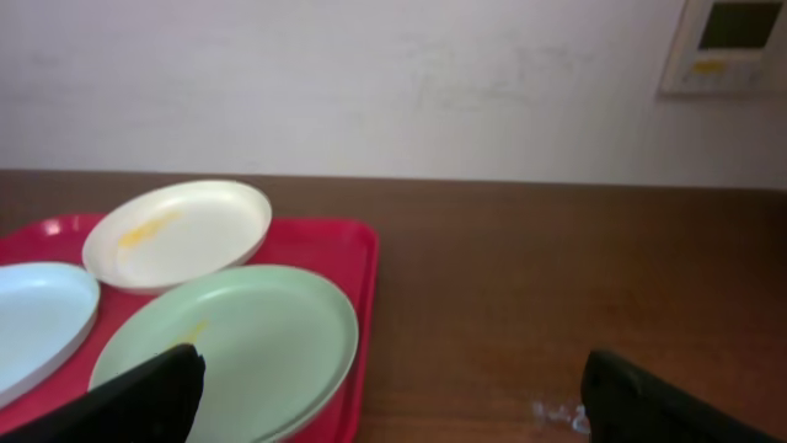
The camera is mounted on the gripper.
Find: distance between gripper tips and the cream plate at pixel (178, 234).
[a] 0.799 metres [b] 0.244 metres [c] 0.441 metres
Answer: c
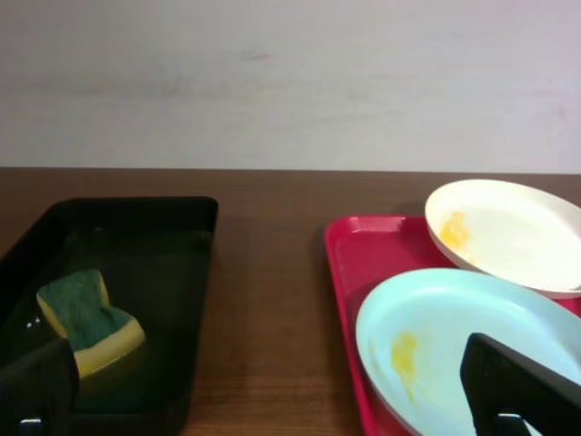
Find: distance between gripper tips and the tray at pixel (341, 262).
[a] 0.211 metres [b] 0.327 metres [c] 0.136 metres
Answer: b
